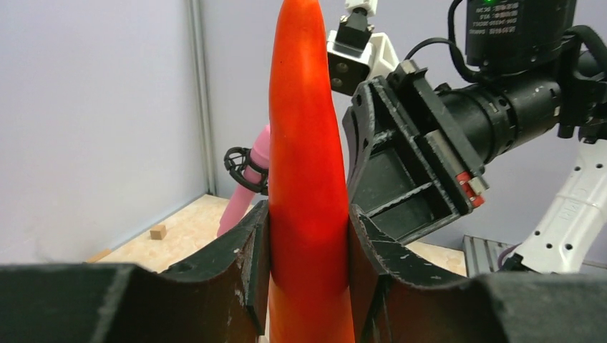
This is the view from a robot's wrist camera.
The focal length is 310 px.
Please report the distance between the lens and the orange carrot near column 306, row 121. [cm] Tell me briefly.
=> The orange carrot near column 306, row 121 sits 10.7 cm from the camera.
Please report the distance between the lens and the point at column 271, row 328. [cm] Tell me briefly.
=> The point at column 271, row 328 sits 12.7 cm from the camera.
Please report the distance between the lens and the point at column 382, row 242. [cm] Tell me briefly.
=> The point at column 382, row 242 sits 9.5 cm from the camera.
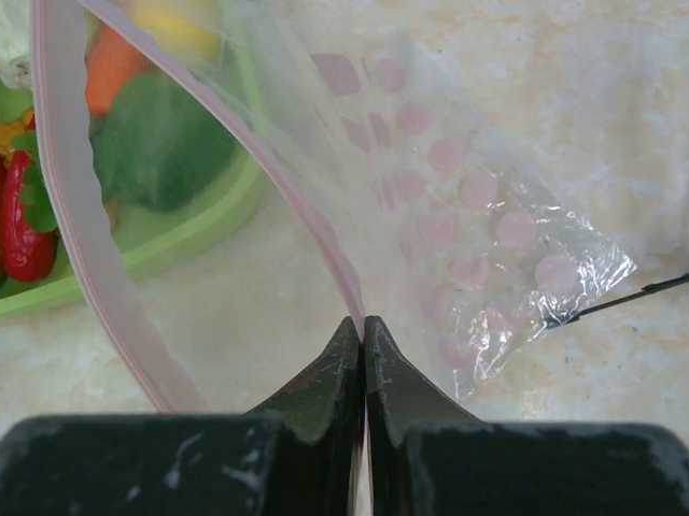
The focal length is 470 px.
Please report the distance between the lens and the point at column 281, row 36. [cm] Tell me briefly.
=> The point at column 281, row 36 sits 39.8 cm from the camera.
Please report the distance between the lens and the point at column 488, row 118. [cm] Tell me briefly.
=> The point at column 488, row 118 sits 35.8 cm from the camera.
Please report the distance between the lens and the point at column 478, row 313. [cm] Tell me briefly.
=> The point at column 478, row 313 sits 32.1 cm from the camera.
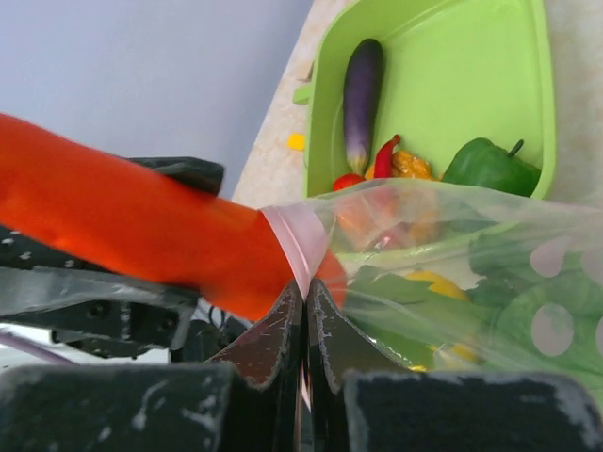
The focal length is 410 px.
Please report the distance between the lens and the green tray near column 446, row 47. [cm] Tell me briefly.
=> The green tray near column 446, row 47 sits 50.1 cm from the camera.
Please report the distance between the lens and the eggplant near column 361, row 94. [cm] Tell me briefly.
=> The eggplant near column 361, row 94 sits 53.6 cm from the camera.
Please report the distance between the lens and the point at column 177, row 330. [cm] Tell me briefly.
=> The point at column 177, row 330 sits 17.8 cm from the camera.
